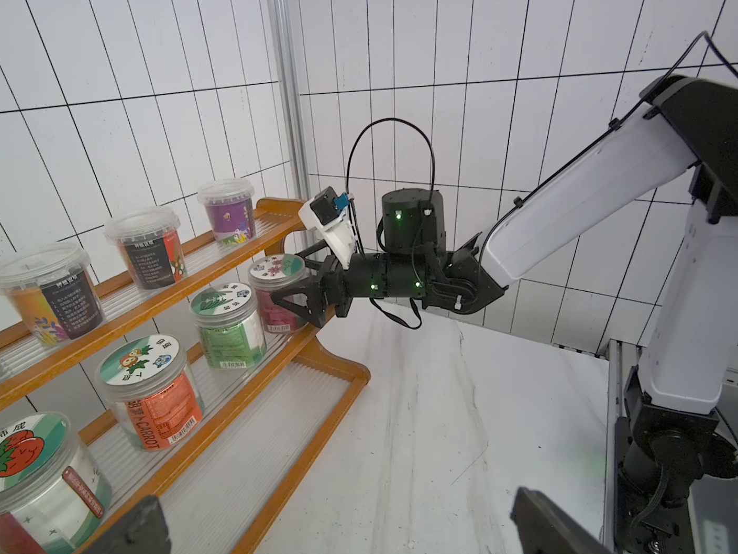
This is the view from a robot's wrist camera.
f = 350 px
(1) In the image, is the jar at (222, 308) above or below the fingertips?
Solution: Above.
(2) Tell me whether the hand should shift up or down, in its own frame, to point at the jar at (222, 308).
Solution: Down.
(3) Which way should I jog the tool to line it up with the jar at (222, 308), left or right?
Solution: Left!
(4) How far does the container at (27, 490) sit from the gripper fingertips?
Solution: About 28.5 centimetres.
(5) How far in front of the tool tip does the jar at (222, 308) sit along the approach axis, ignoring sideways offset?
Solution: About 29.9 centimetres.
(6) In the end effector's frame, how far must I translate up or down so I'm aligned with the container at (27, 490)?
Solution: Down: 13.9 centimetres.
